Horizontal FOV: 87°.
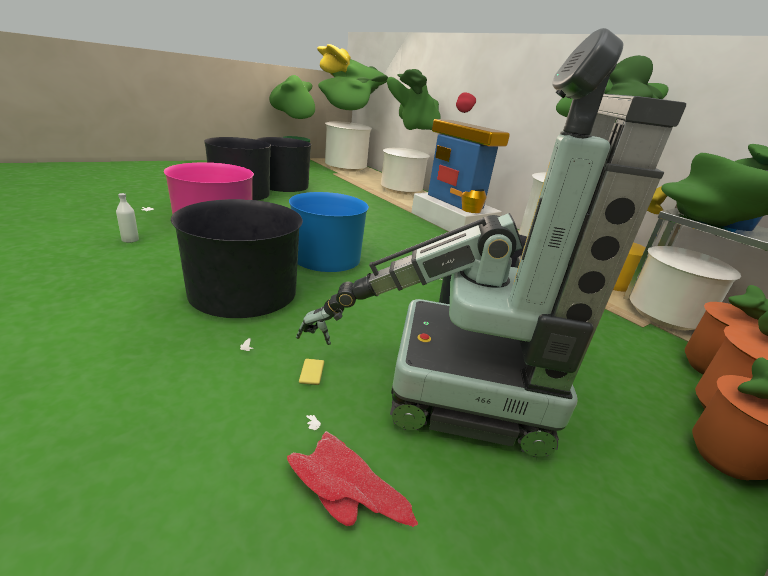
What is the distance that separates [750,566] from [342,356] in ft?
4.532

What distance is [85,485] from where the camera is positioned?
108.0 cm

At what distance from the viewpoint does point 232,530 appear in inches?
40.20

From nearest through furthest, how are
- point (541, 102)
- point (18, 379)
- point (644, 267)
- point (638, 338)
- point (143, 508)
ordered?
point (143, 508) < point (18, 379) < point (638, 338) < point (644, 267) < point (541, 102)

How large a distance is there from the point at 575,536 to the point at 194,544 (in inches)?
38.99

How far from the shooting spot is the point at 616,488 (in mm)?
1266

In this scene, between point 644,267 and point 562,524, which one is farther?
point 644,267

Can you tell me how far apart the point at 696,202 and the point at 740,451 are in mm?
1228

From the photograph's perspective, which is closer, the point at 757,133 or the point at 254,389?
the point at 254,389

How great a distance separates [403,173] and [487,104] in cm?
95.2

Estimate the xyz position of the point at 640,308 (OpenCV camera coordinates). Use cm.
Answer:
(143.8, 11.5, 228.3)

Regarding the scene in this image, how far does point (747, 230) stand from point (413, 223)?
81.06 inches

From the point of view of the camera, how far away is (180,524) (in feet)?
3.345

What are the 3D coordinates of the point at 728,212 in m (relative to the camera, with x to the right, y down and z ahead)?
(1.670, -0.366, 1.973)

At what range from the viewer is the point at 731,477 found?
1358mm

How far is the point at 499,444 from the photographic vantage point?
1368 millimetres

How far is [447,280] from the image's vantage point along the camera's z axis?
196.5 cm

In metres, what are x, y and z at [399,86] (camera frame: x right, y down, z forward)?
(0.141, -1.831, 3.698)

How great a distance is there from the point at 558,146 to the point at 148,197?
315.3cm

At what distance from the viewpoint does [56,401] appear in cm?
131.3

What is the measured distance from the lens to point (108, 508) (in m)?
1.034

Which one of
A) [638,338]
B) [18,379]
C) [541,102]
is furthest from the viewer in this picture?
[541,102]

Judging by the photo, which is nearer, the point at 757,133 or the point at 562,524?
the point at 562,524
